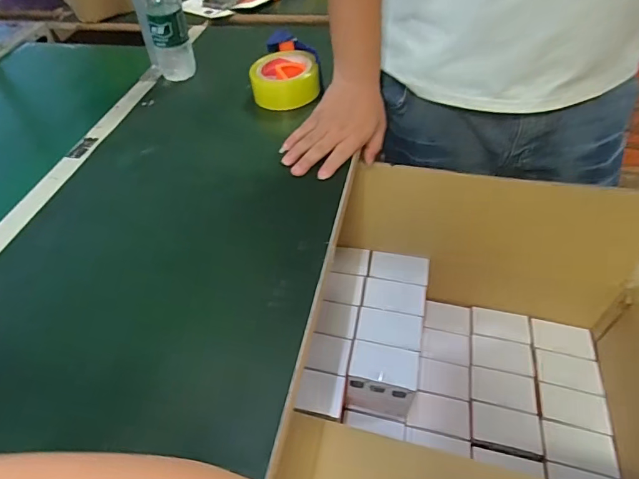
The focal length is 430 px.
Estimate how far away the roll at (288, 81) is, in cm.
72.5
